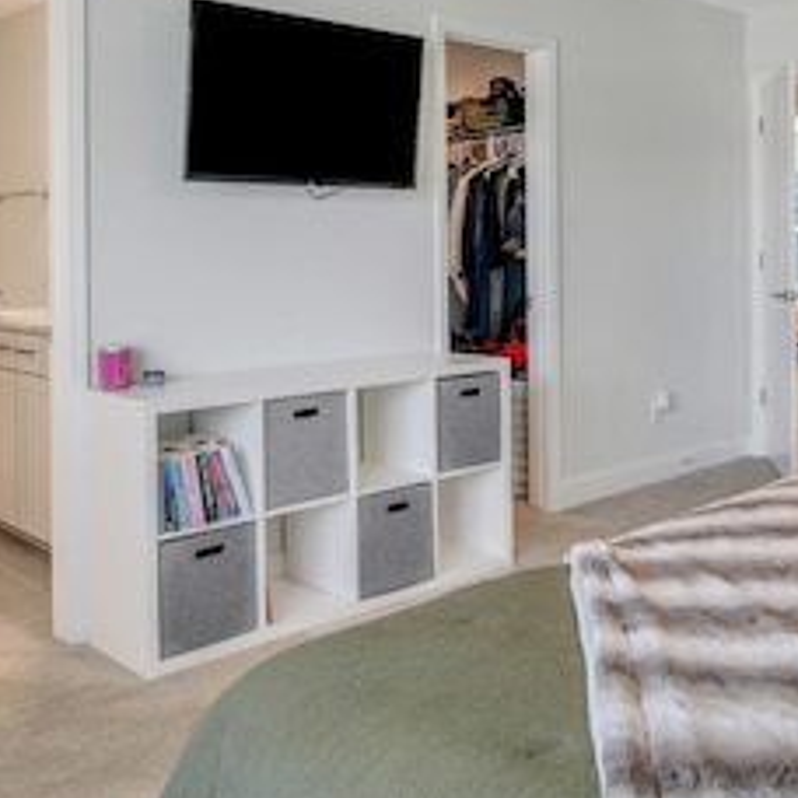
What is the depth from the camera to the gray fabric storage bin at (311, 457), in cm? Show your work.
Edge pixels: (304, 395), (304, 502)
True size across the view ≈ 32.2 cm
Size in the image = 502 - 395 = 107 px
Focal length ≈ 1010 px
Depth = focal length * true size / size in the image = 1010 * 32.2 / 107 = 303.9 cm
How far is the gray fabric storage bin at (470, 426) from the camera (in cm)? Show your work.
Edge pixels: (470, 372), (471, 468)
True size across the view ≈ 33.2 cm
Size in the image = sqrt((471 - 470)^2 + (468 - 372)^2) = 96 px
Depth = focal length * true size / size in the image = 1010 * 33.2 / 96 = 349.3 cm
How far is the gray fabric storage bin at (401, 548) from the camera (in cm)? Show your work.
Edge pixels: (394, 489), (394, 593)
True size across the view ≈ 34.0 cm
Size in the image = 593 - 489 = 104 px
Depth = focal length * true size / size in the image = 1010 * 34.0 / 104 = 330.2 cm
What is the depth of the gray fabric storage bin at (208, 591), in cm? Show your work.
Edge pixels: (252, 524), (160, 659)
True size across the view ≈ 45.7 cm
Size in the image = sqrt((252 - 160)^2 + (659 - 524)^2) = 163 px
Depth = focal length * true size / size in the image = 1010 * 45.7 / 163 = 283.2 cm
